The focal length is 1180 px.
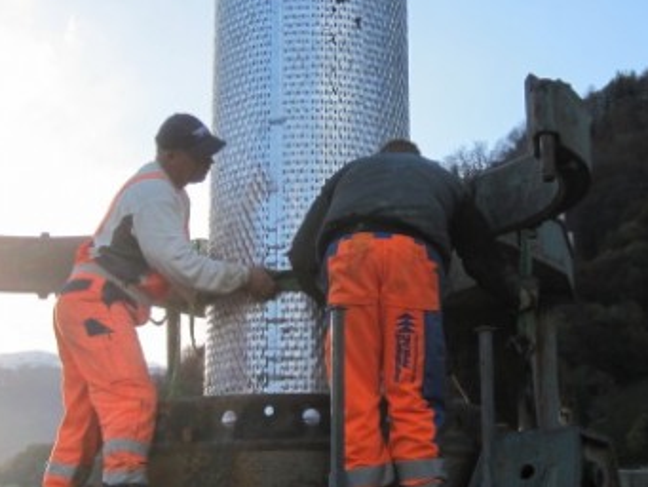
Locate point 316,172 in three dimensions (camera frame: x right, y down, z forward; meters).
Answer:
(-0.04, -0.33, 5.54)

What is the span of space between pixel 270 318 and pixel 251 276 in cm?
39

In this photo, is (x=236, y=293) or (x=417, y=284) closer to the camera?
(x=417, y=284)

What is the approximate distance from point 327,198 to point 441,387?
1.08m

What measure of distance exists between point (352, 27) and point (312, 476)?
85.7 inches

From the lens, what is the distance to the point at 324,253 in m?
5.04

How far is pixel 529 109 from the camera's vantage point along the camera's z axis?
4.81m

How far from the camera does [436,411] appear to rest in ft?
14.7

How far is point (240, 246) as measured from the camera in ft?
18.6

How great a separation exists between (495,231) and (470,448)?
114 centimetres

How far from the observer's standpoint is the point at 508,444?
4570mm

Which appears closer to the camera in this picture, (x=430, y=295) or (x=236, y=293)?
(x=430, y=295)

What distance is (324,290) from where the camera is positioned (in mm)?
5054

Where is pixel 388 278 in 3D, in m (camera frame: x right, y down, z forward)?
(0.25, 0.14, 4.65)

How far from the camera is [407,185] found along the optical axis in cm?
490

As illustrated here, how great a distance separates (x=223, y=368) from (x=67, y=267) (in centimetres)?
145

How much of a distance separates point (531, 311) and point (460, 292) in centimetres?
52

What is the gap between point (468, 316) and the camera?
602 cm

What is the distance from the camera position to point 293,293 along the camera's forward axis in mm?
5537

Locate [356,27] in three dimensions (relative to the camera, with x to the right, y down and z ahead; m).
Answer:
(0.16, -1.05, 5.71)
